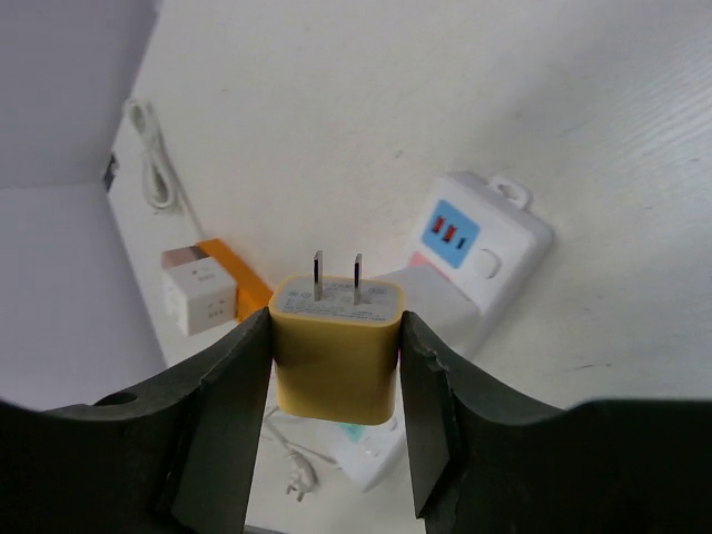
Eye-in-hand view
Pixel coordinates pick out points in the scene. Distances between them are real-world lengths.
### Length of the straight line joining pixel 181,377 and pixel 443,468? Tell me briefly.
I'd say 5.4 centimeters.

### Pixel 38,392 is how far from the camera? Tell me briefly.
Maybe 73.9 centimeters.

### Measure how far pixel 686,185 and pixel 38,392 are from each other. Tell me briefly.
Just about 91.7 centimeters.

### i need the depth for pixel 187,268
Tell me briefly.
The camera is 48.9 centimeters from pixel 187,268.

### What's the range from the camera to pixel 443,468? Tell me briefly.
It's 7.5 centimeters away.

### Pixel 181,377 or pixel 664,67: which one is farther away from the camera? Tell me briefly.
My answer is pixel 664,67.

